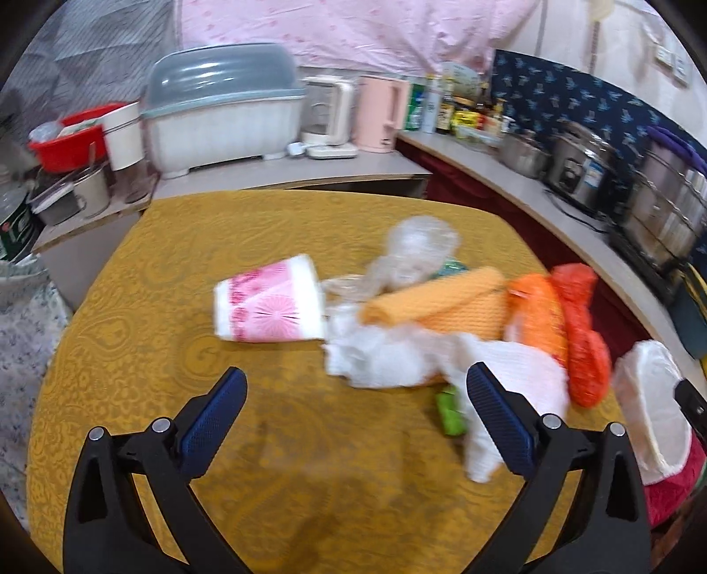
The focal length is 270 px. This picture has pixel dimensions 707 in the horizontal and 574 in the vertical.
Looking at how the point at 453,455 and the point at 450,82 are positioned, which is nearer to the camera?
the point at 453,455

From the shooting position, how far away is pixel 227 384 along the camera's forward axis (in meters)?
0.09

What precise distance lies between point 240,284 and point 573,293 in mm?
326

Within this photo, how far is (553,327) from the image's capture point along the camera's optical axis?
18.2 cm

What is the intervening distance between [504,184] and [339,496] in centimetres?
70.9

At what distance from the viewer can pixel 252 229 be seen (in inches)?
13.42

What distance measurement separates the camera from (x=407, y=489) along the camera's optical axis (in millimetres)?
150

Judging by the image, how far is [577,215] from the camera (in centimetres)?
55.8

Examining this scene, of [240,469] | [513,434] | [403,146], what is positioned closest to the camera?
[513,434]

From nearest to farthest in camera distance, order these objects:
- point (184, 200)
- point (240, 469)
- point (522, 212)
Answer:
1. point (240, 469)
2. point (184, 200)
3. point (522, 212)

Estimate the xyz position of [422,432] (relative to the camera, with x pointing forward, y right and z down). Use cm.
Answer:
(18.2, 5.2, 11.1)

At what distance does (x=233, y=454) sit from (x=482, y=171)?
761 mm

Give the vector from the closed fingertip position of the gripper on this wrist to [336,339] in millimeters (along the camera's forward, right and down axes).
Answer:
(83, -15, 8)

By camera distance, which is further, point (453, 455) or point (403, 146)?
point (403, 146)

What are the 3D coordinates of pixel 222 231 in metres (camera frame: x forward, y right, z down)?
(0.332, -0.178, -0.074)

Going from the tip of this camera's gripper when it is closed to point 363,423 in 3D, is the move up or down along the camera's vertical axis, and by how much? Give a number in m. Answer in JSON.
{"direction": "down", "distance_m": 0.067}

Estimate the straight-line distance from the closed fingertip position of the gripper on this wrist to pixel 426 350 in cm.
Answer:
8.1

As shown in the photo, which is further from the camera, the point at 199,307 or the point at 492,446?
the point at 199,307

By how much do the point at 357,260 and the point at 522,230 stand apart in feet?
1.66

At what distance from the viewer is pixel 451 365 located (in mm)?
176

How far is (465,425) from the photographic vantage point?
0.542 ft

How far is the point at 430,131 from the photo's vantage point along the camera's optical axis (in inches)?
34.42

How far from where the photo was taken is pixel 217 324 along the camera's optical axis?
19.7 cm

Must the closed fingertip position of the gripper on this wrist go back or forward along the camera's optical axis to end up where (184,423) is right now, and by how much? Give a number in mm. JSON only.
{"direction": "back", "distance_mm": 65}

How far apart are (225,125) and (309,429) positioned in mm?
595

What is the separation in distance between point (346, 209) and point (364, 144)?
1.500ft

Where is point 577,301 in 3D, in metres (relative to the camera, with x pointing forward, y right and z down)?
(0.220, 0.239, 0.016)
